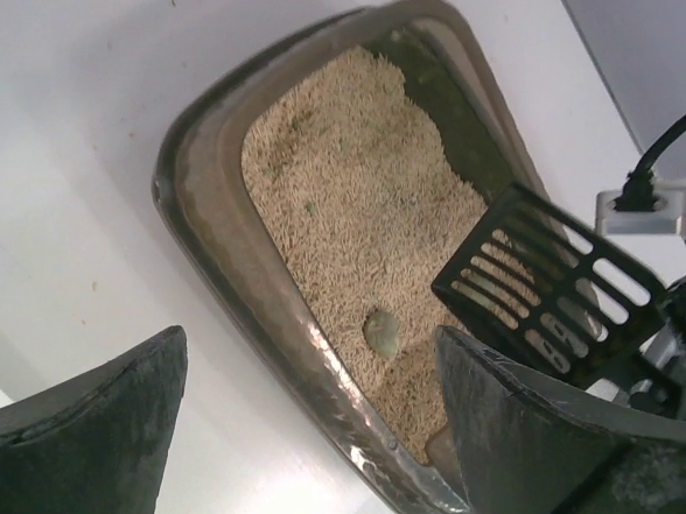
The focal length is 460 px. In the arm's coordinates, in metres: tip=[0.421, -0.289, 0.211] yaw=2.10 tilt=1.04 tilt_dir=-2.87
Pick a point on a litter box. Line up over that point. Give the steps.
Litter box: pixel (204, 204)
Where the gripper would land: (205, 333)
Error right in the image ≈ -0.016 m
Error up in the image ≈ 0.071 m
Image right, in the arm's axes = (cos(yaw), sin(yaw)) = (cos(2.10), sin(2.10)) = (-0.505, 0.863)
Image up, in the arm's axes = (-sin(yaw), cos(yaw)) = (-0.863, -0.505)
Move = error right × image right + error up × image up = -0.016 × (-0.505, 0.863) + 0.071 × (-0.863, -0.505) = (-0.053, -0.050) m
New position = tip + move = (0.421, -0.289) + (-0.053, -0.050) = (0.368, -0.339) m
Distance to move = √((-0.053)² + (-0.050)²) = 0.073 m
Lined up before moving (within 0.02 m)? 0.073 ≥ 0.02, so no
